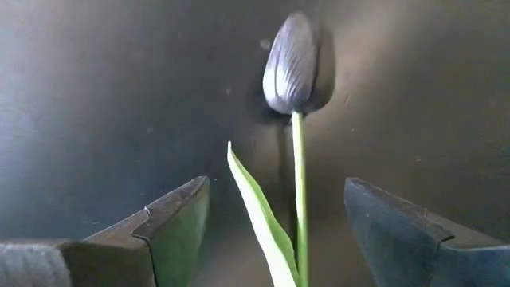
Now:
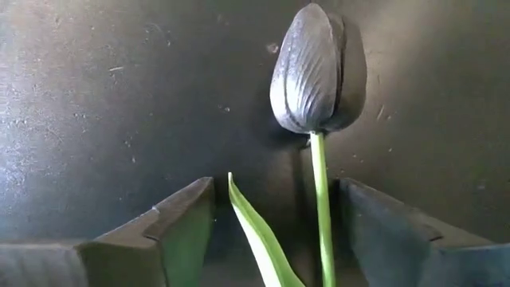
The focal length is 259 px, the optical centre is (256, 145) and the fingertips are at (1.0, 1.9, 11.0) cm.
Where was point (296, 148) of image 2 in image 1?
[281, 125]
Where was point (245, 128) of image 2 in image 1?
[242, 109]
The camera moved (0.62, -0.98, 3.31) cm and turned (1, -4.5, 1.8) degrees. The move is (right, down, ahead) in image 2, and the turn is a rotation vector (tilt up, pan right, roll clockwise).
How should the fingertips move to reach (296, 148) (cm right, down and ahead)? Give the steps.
Match in image 1: (281, 125)
Lens distortion: small
With the camera's turn undone = (281, 125) rotated by (-1, 4.5, -1.8) degrees = (301, 128)
Disparity in y = 128 - 148 = -20 px
Pixels from centre = 128 - 145 = -17 px
Depth = (focal length * move down - pixels from centre * move ahead) / disparity = (259 * (-0.98) - (-17) * 3.31) / (-20) = (-253.82 - (-56.27)) / (-20) = -197.55 / (-20) = 9.9 cm
Right of the camera = (x - centre x) * depth / focal length = (296 - 256) * 9.9 / 259 = 1.5 cm
Down from the camera = (y - centre y) * depth / focal length = (148 - 145) * 9.9 / 259 = 0.1 cm
From the fingertips = (right, down, depth) - fingertips = (1.5, 0.1, 9.9) - (1.0, 1.9, 11.0) = (0.5, -1.8, -1.1) cm
Between the fingers? no
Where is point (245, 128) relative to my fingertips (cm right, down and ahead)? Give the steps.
Match in image 1: (242, 109)
Lens distortion: small
With the camera's turn undone = (242, 109) rotated by (-1, 4.5, -1.8) degrees = (261, 114)
Disparity in x = 261 - 245 = 16 px
Pixels from centre = 261 - 256 = 5 px
Depth = (focal length * move right - pixels from centre * move ahead) / disparity = (259 * 0.62 - 5 * 3.31) / 16 = (160.58 - 16.55) / 16 = 144.03 / 16 = 9.0 cm
Right of the camera = (x - centre x) * depth / focal length = (245 - 256) * 9.0 / 259 = -0.4 cm
Down from the camera = (y - centre y) * depth / focal length = (128 - 145) * 9.0 / 259 = -0.6 cm
From the fingertips = (right, down, depth) - fingertips = (-0.4, -0.6, 9.0) - (1.0, 1.9, 11.0) = (-1.4, -2.5, -2.0) cm
Between the fingers? no
